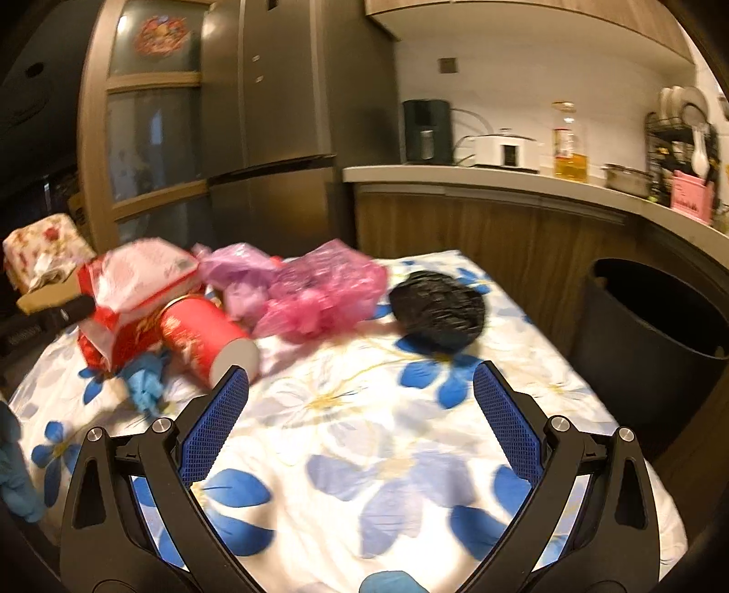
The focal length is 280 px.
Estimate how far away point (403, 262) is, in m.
0.53
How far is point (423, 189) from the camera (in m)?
0.80
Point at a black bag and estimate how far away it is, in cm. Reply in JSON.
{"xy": [437, 310], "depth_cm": 21.9}
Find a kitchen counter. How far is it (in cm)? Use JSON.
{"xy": [500, 178], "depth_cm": 66.3}
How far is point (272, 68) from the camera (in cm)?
69.5
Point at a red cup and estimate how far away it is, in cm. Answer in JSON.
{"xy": [205, 337], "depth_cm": 18.5}
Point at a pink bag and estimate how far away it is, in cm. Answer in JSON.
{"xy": [323, 292], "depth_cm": 23.5}
